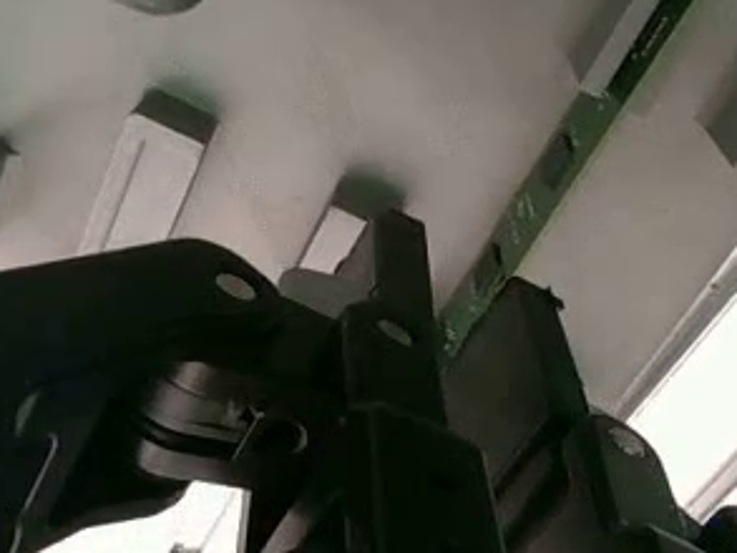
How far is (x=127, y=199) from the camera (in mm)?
225

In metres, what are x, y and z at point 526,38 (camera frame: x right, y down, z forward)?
(0.033, -0.050, 0.213)

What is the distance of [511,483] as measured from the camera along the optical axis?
0.128 meters

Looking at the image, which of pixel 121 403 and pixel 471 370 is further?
pixel 471 370

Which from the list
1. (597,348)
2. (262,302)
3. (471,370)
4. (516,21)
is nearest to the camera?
(262,302)

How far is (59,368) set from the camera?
0.090 meters

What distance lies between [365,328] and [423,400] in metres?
0.014

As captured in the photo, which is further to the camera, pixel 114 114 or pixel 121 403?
pixel 114 114

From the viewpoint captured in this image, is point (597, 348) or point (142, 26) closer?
point (142, 26)

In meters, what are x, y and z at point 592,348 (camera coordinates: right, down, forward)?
(0.056, 0.018, 0.247)

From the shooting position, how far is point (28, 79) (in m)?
0.223

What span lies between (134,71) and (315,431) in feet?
0.435

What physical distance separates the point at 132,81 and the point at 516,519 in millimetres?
141

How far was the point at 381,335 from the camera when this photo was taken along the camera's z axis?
0.118m

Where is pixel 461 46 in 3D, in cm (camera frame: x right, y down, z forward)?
(2.0, -4.8, 21.4)

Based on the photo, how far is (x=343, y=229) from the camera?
0.227 metres

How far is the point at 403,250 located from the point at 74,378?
6.2cm

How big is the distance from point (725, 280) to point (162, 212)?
136mm

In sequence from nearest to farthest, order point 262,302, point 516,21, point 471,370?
point 262,302 < point 471,370 < point 516,21

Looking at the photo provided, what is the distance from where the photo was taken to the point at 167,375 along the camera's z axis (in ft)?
0.348

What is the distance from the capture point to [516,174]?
0.226 m

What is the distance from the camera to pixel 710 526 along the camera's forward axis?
0.394ft
